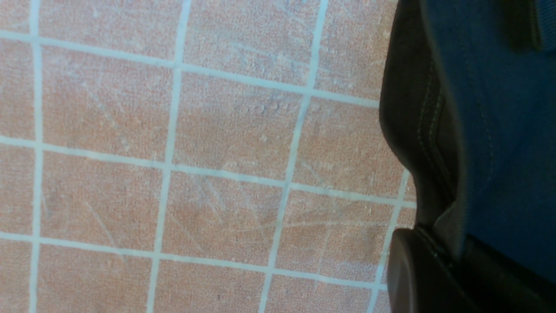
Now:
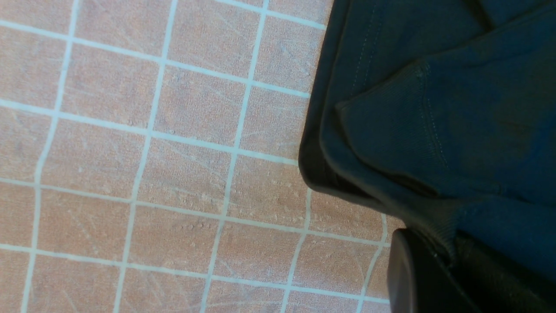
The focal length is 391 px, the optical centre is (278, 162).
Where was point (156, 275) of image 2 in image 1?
[212, 181]
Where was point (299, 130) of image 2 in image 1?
out of view
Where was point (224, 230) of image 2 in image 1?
[308, 115]
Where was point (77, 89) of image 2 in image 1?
out of view
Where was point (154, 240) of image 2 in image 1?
[208, 130]
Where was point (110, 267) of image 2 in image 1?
[149, 170]
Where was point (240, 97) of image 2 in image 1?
out of view
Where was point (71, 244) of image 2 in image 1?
[91, 135]
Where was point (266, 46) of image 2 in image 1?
out of view
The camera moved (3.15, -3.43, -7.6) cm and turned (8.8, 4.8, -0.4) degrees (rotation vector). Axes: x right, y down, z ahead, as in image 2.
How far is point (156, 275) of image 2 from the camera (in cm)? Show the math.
Match in image 1: (212, 181)
Lens distortion: small
Corrected for the turn = (212, 181) rotated by (-8.8, -4.8, 0.4) degrees = (176, 242)
Parallax in y = 242 − 275 = -33 px
Pixels from centre = 242 − 162 = 80 px
Depth = (focal length × move down − pixels from centre × move ahead) ÷ parallax = (391 × (-3.43) − 80 × (-7.6)) ÷ (-33) = (-1341.13 − (-608)) ÷ (-33) = -733.13 ÷ (-33) = 22.2 cm
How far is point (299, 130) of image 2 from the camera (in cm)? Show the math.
Match in image 1: out of view, so can't triangulate
Estimated depth ≈ 23.4 cm
